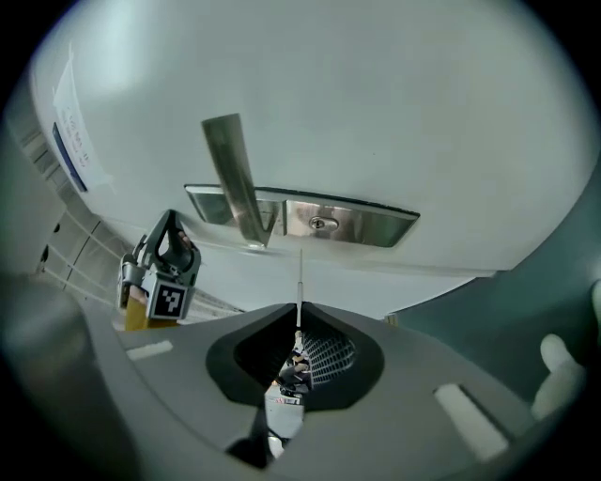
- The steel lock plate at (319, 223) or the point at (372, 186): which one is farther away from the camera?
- The steel lock plate at (319, 223) is further away.
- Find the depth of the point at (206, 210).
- Estimated at 18.0 cm.
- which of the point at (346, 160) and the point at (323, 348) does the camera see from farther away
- The point at (346, 160) lies farther out.
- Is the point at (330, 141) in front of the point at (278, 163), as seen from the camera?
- Yes.
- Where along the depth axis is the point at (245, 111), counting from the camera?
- That's 8.6 cm.
